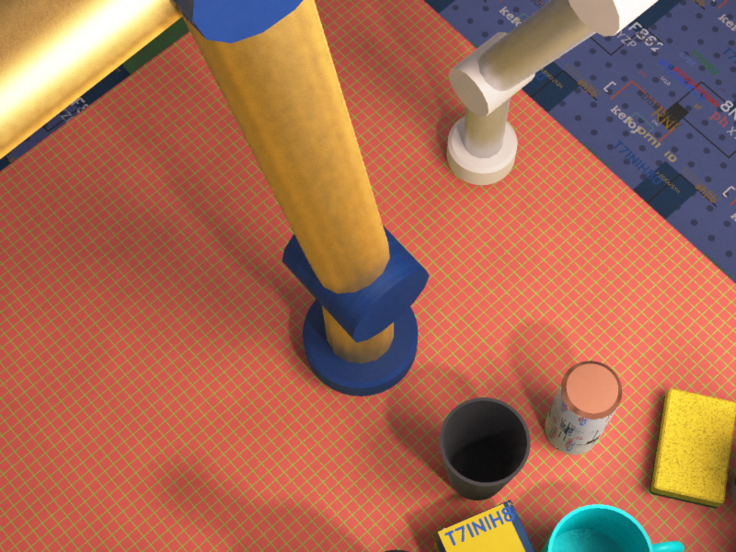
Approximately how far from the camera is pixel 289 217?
871mm

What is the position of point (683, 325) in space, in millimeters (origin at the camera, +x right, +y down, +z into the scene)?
(315, 49, 1240)

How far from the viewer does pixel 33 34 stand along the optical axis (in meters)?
0.507

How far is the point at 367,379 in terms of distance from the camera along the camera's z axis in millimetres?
1189

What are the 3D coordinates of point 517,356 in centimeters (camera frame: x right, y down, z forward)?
(14.8, 8.0, 123.1)

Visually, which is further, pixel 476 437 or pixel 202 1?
pixel 476 437

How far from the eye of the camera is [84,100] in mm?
2337

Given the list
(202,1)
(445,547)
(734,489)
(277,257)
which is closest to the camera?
(202,1)

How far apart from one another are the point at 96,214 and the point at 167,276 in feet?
0.348

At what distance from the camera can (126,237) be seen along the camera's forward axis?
4.229ft

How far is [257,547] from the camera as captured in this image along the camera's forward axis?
1.165 m

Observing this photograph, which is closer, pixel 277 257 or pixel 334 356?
pixel 334 356

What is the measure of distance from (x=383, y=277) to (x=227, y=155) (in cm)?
37.4

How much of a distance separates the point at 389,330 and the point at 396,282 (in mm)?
158

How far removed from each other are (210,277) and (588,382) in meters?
0.411

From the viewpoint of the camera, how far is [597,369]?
1.085 meters

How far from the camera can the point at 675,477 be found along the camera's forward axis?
115.6 cm
